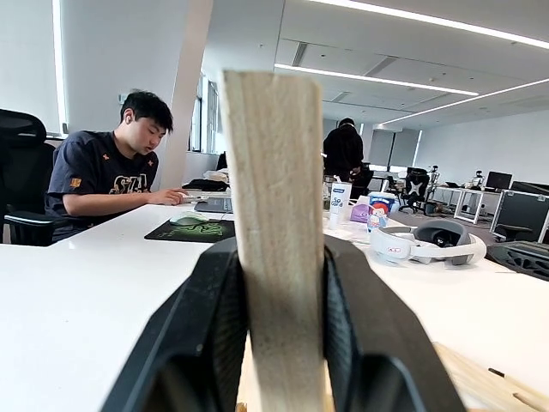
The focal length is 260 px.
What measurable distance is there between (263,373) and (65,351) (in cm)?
31.8

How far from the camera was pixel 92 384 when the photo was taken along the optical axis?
0.799ft

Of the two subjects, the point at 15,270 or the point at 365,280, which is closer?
the point at 365,280

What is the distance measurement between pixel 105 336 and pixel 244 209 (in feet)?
1.12

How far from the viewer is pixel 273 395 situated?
0.270ft

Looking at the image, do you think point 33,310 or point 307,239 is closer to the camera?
point 307,239

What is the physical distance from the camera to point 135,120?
110.3cm

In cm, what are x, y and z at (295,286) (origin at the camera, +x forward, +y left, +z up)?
(7.1, -0.4, -1.7)

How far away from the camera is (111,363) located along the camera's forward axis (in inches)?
10.67

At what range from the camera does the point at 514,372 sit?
11.22 inches

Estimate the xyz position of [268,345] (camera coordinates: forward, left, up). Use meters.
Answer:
(0.077, 0.004, -0.036)

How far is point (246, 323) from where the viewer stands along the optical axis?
7.7 centimetres

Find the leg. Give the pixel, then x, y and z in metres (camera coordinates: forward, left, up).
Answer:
(277, 214), at (0.067, 0.001, 0.003)

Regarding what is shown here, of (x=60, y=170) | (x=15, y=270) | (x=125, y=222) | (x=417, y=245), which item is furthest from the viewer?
(x=60, y=170)

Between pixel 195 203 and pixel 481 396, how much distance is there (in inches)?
42.09

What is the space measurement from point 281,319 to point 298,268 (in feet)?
0.05

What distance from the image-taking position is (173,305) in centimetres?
6.1

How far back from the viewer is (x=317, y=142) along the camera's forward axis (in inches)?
2.57
